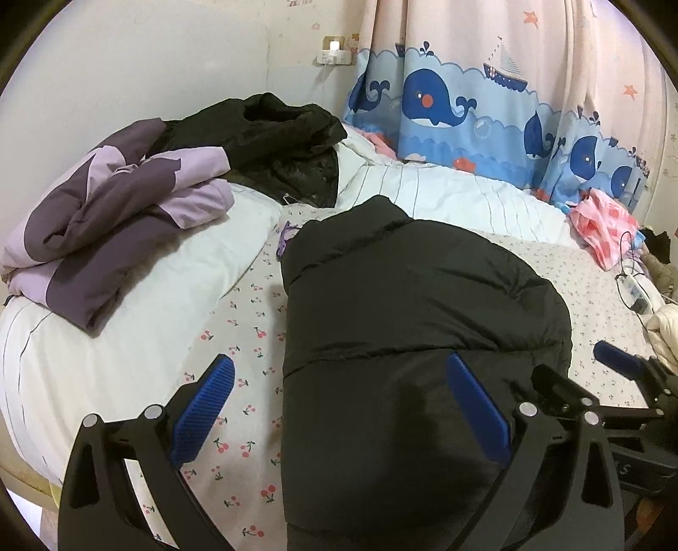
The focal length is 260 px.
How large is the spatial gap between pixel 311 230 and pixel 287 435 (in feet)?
0.655

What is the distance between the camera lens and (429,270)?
194mm

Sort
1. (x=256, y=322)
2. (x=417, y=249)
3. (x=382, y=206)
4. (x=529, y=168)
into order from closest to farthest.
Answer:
(x=417, y=249), (x=382, y=206), (x=256, y=322), (x=529, y=168)

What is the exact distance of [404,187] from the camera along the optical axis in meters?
0.699

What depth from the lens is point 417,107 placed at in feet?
2.471

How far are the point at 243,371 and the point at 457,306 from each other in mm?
216

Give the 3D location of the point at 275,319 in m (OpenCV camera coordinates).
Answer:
(-0.081, 0.042, 0.324)

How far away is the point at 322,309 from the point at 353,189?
569mm

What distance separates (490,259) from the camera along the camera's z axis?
200 mm

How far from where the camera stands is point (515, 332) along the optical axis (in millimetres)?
160

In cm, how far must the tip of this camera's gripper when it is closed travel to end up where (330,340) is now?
4.5

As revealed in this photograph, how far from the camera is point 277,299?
0.354 meters

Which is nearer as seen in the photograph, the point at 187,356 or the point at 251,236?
the point at 187,356

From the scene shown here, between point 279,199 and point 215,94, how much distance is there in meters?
0.552

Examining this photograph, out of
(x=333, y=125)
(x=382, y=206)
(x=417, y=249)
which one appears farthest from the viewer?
(x=333, y=125)

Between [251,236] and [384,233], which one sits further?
[251,236]

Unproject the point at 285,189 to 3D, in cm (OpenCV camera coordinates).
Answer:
(-12.6, -22.6, 57.4)

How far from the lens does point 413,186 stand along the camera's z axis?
0.711 meters

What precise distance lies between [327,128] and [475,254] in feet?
1.797

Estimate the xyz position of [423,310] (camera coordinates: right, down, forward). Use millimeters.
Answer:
(58, 16, 174)

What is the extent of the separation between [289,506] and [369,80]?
1129 mm

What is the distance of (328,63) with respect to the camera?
2.652 ft

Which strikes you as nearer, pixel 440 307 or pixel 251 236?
pixel 440 307

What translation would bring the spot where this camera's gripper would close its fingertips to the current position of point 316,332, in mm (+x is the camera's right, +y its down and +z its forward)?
(-16, -2, 55)

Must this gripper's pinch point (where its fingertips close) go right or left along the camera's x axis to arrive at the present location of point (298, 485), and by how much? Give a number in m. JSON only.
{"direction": "left", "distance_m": 0.022}

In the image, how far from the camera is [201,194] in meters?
0.317

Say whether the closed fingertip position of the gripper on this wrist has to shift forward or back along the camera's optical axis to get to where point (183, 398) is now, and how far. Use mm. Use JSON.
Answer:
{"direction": "back", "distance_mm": 55}
